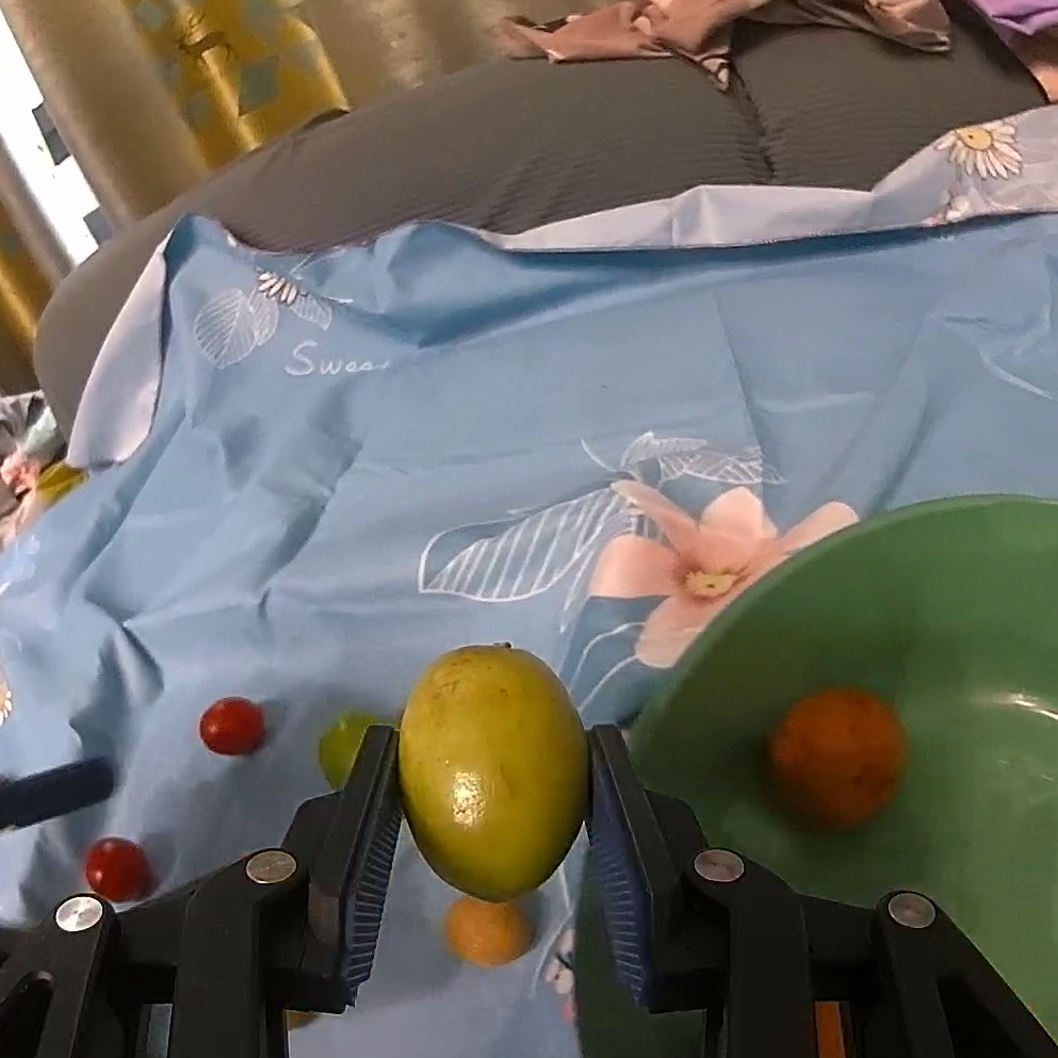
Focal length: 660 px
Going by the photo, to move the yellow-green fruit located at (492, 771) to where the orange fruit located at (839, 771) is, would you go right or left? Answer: right
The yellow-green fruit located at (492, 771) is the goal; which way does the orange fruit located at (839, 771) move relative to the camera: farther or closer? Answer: closer
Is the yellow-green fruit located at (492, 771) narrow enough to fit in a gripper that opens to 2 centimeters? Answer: no
